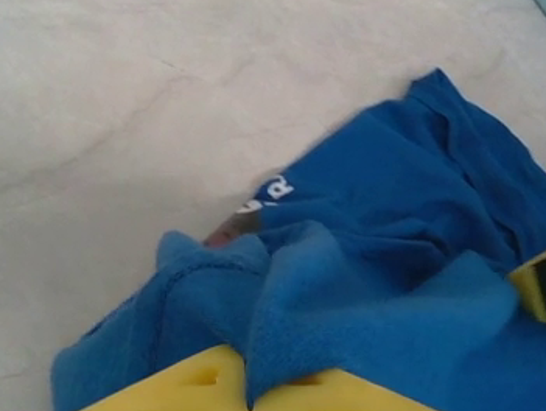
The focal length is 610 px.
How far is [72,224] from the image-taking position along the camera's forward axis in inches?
14.53

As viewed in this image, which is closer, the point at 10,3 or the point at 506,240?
the point at 10,3

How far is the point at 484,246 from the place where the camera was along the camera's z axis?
45.1 cm

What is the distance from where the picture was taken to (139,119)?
41.7 cm

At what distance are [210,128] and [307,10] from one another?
0.165 meters

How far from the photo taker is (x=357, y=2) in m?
0.554

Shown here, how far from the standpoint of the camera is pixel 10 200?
14.22 inches

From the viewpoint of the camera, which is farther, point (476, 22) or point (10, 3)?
point (476, 22)

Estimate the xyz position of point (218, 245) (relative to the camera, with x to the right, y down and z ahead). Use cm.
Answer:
(-3.5, 2.5, 39.2)

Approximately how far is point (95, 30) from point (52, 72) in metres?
0.051

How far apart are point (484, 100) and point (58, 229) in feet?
1.292

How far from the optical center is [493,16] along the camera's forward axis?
2.050 ft

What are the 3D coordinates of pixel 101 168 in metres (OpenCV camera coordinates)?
(-0.111, -0.024, 0.392)

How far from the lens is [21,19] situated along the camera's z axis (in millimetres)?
415

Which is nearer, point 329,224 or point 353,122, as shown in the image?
point 329,224

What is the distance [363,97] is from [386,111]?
0.027 m

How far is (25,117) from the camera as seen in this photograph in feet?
1.267
